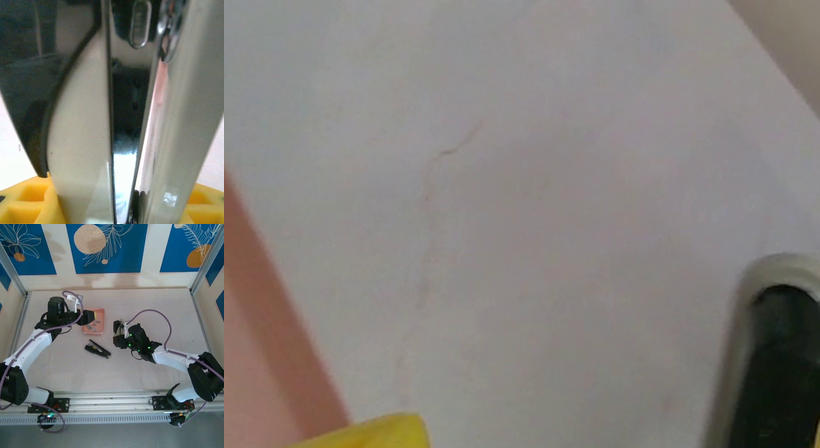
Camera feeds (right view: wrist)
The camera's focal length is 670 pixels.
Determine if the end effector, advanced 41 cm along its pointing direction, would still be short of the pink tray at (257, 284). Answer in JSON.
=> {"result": false}
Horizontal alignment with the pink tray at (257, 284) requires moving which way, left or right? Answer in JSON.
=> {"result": "left"}
